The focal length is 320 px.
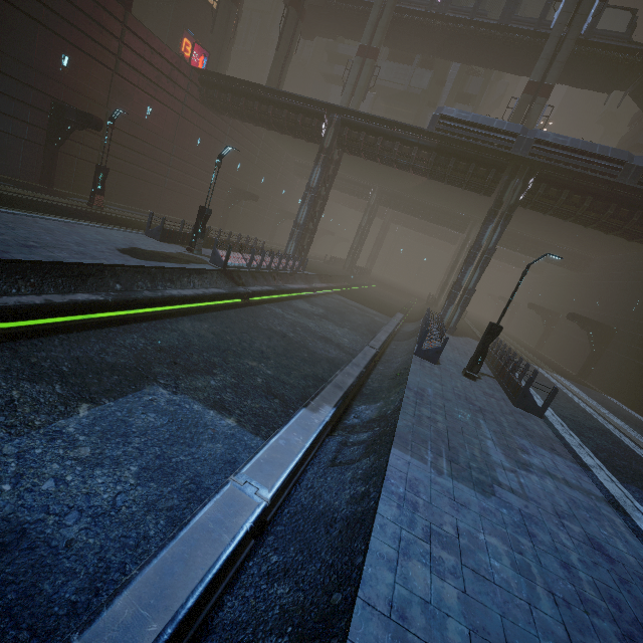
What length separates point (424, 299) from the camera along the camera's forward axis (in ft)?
168

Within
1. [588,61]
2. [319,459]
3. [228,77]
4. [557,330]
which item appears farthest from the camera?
[557,330]

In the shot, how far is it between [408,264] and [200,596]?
268ft

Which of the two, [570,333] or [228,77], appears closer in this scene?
[228,77]

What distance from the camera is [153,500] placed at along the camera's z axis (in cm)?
462

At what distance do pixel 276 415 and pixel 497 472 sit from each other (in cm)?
499

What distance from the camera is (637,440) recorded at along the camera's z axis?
13.9 m

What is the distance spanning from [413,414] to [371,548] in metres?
4.47

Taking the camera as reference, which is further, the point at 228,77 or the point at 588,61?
the point at 588,61

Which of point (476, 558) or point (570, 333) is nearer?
point (476, 558)

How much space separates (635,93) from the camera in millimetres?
30844

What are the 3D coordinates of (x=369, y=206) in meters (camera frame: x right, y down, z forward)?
(6.48, -15.62, 43.66)

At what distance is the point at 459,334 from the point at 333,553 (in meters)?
24.8

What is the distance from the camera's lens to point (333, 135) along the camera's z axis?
80.4 feet

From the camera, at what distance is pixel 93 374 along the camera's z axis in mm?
6754

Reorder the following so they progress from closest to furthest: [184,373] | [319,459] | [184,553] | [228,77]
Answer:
[184,553]
[319,459]
[184,373]
[228,77]

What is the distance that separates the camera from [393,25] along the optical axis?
34062 millimetres

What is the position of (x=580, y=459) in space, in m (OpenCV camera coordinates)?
(7.47, 3.99, 9.28)

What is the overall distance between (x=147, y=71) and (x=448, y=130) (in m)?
21.6

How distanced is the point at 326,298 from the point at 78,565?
22.5m

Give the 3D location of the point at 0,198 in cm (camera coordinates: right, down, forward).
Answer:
(-1323, -507, 1325)

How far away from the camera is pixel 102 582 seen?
11.6ft

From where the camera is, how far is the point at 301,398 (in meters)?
9.02
